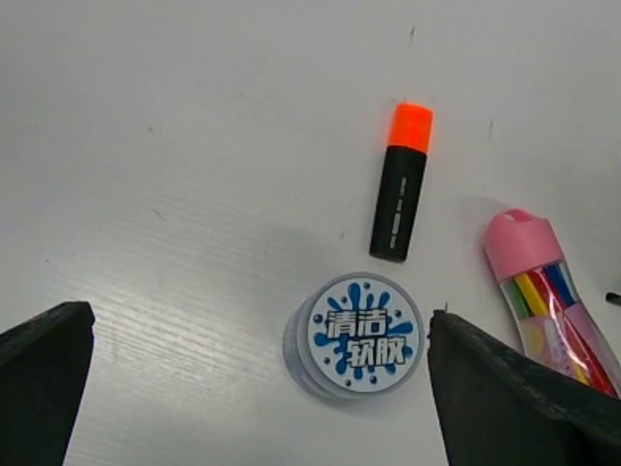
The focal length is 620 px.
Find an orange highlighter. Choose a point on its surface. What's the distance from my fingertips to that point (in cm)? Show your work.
Where the fingertips would meet: pixel (255, 321), depth ≈ 14.9 cm
Orange highlighter: pixel (405, 158), depth ≈ 39.8 cm
Ahead = object depth - fingertip depth = 39.8 - 14.9 = 24.9 cm
Right of the fingertips ≈ 8.6 cm
Down from the fingertips ≈ -7.7 cm
Distance = √(ahead² + right² + down²) = √(24.9² + 8.6² + (-7.7)²) = 27.4 cm
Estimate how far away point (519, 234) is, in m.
0.372
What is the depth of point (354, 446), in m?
0.367
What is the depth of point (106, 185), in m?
0.385
